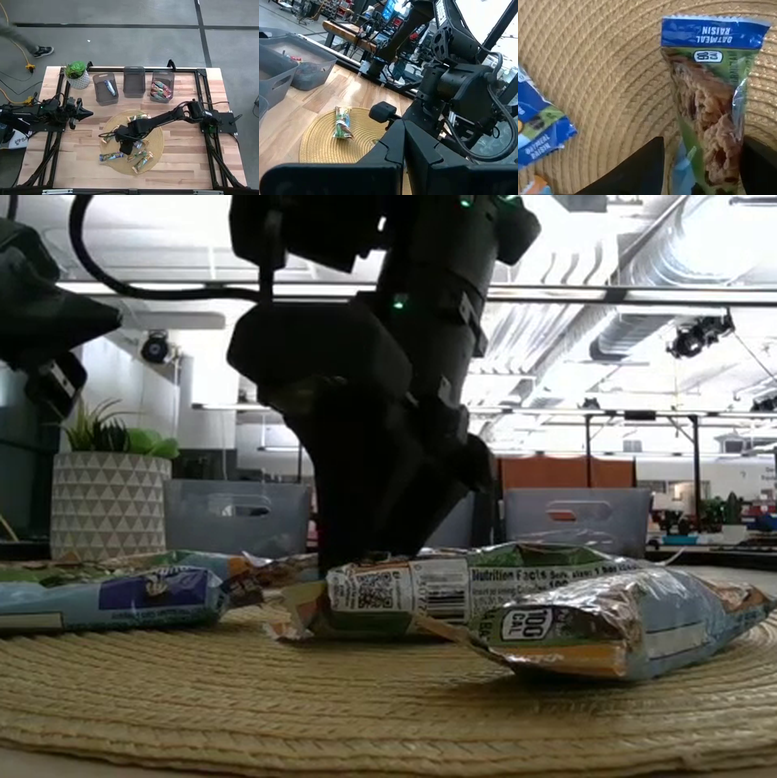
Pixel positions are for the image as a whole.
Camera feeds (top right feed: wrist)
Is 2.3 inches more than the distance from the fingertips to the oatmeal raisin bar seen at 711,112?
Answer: Yep
